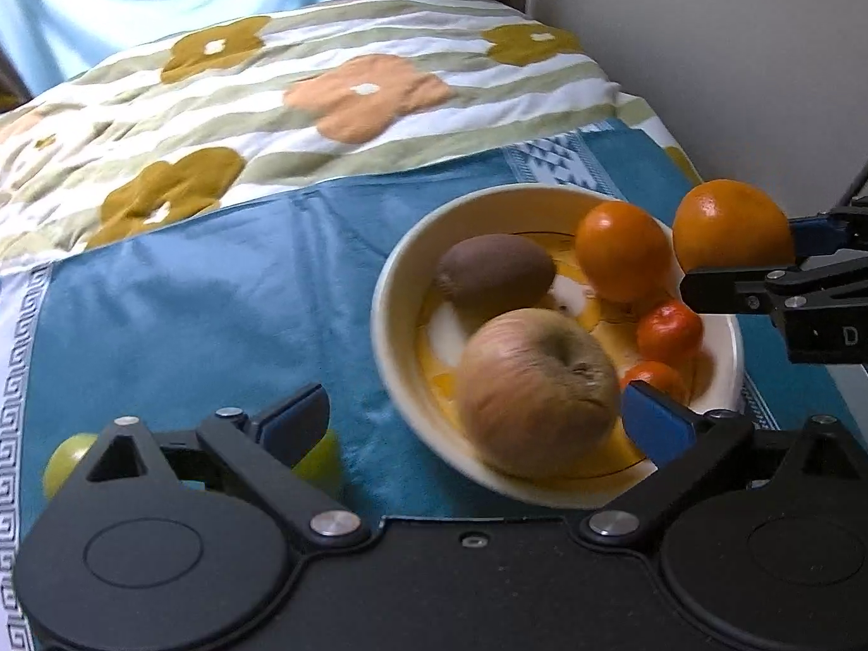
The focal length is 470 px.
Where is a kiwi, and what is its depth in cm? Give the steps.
Position in the image: (491, 274)
Opposite edges: (440, 289), (551, 258)
Size in the image = √((551 − 440)² + (289 − 258)²) = 115 px
Real size ≈ 6.4 cm
Depth = focal length × real size ÷ size in the image = 470 × 6.4 ÷ 115 = 26.2 cm
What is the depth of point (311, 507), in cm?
6.5
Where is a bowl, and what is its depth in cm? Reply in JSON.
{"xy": [418, 334], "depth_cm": 25.6}
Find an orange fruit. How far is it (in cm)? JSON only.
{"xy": [727, 223], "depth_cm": 17.6}
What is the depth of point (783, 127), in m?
0.690
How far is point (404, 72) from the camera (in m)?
0.823
